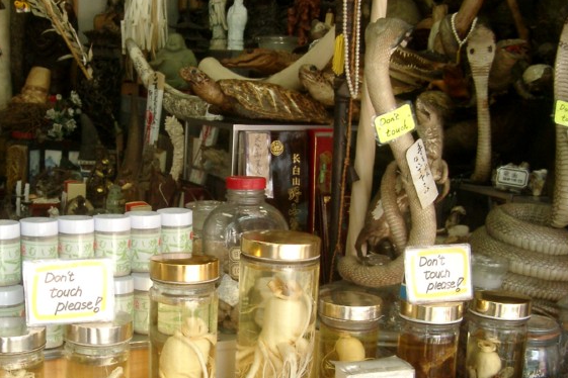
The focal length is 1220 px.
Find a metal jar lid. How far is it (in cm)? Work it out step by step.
Location: (280, 246)
Edge pixels: (240, 243), (321, 247)
Size in the image = √((321 − 240)² + (247 − 243)²) = 81 px
Real size ≈ 9.0 cm
Depth = focal length × real size ÷ size in the image = 1220 × 9.0 ÷ 81 = 135.6 cm
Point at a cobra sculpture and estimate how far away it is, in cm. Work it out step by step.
Location: (387, 103)
Edge pixels: (387, 18), (393, 283)
Size in the image = √((393 − 387)² + (283 − 18)²) = 265 px
Real size ≈ 33.2 cm
Depth = focal length × real size ÷ size in the image = 1220 × 33.2 ÷ 265 = 152.8 cm
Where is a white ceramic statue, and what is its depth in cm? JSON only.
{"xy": [218, 16], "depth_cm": 302.9}
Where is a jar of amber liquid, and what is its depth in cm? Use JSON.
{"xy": [276, 350], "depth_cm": 137.1}
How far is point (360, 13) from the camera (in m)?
1.592
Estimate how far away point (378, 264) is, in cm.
158.7
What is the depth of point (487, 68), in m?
1.880
